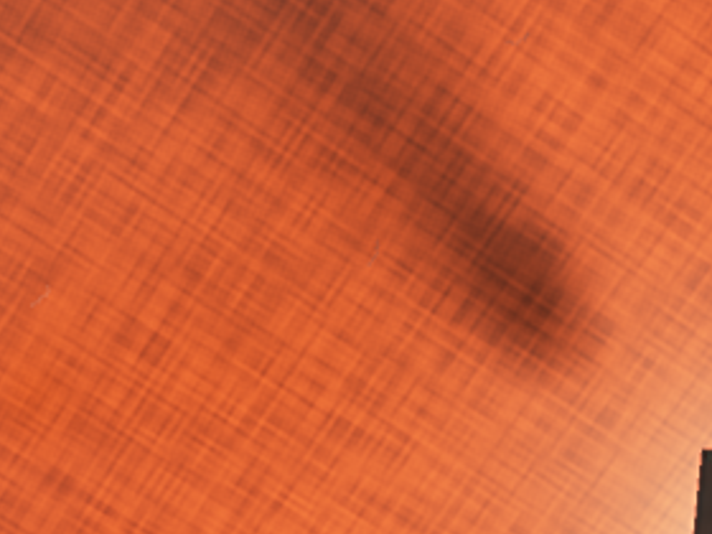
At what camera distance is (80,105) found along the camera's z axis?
0.150 meters

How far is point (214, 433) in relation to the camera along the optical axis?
0.159m

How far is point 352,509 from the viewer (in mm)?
161

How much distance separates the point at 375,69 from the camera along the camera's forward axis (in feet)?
0.489

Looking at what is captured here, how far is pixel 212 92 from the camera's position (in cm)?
15.0

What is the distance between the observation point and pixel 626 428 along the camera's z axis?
15.9cm

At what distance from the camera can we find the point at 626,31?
14.8 cm

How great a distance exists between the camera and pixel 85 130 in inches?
5.94
